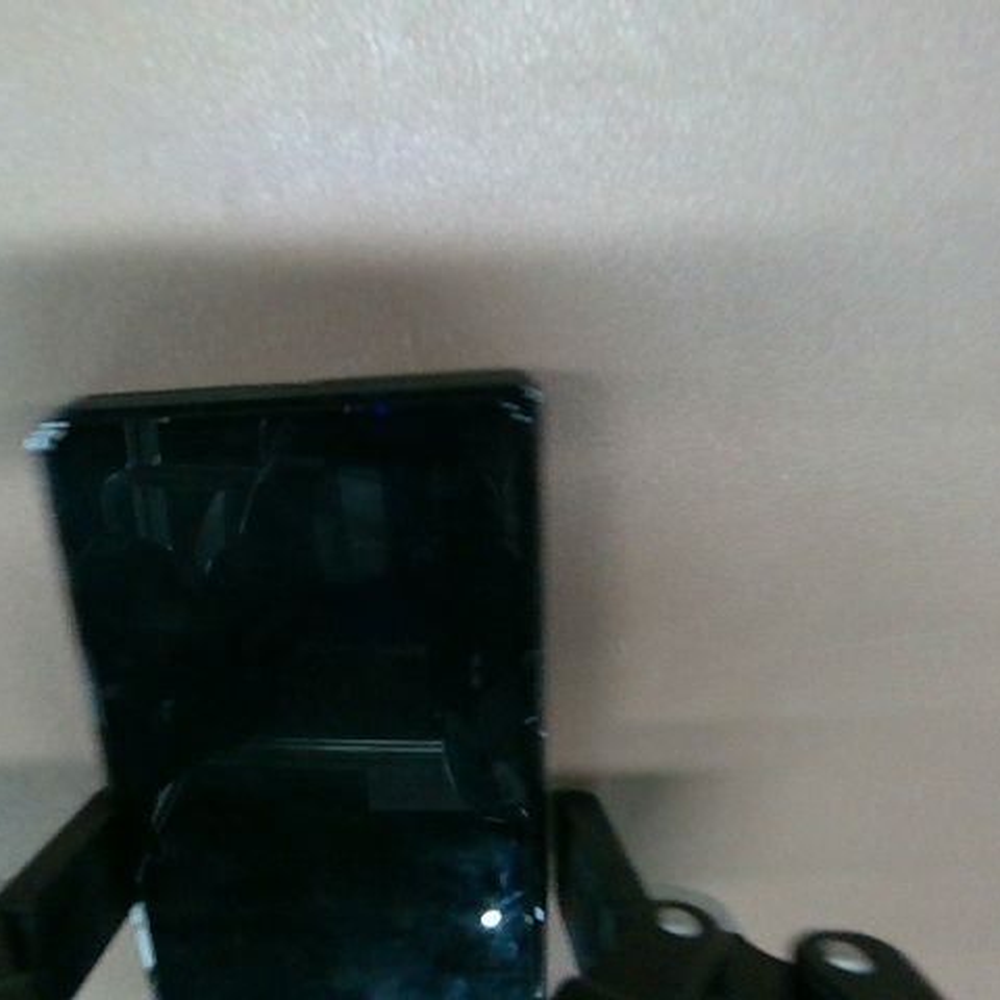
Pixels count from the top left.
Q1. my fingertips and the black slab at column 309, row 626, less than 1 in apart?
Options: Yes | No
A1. No

